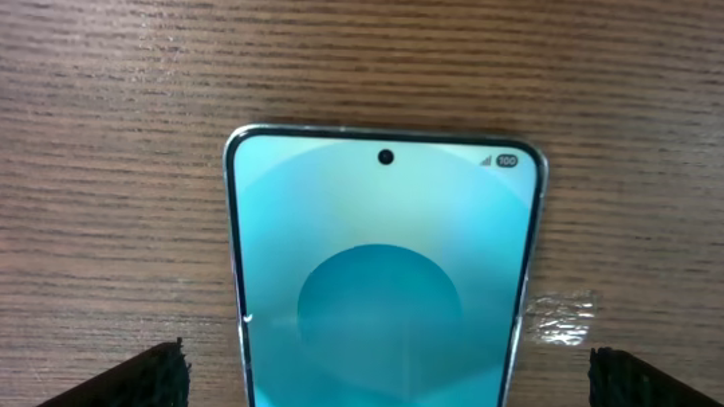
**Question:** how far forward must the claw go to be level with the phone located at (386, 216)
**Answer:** Approximately 1.8 centimeters

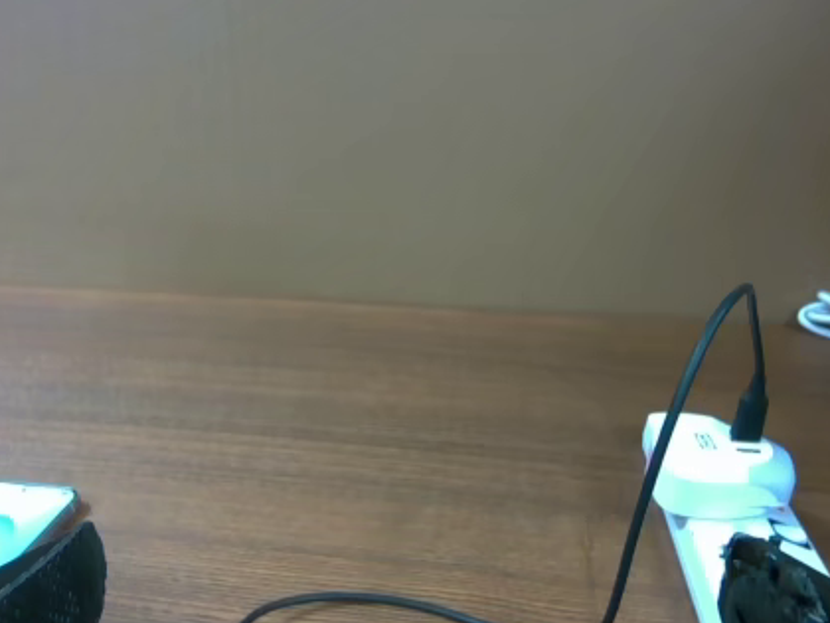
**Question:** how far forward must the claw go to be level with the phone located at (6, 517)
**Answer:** Approximately 20.3 centimeters

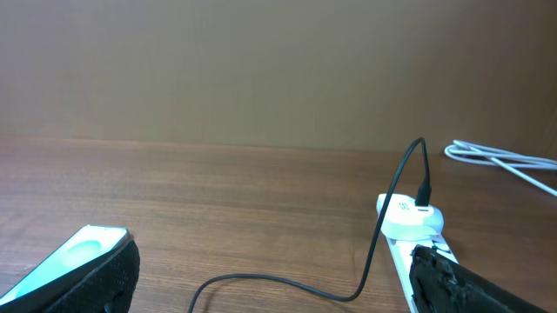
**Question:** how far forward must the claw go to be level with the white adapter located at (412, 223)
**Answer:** Approximately 19.1 centimeters

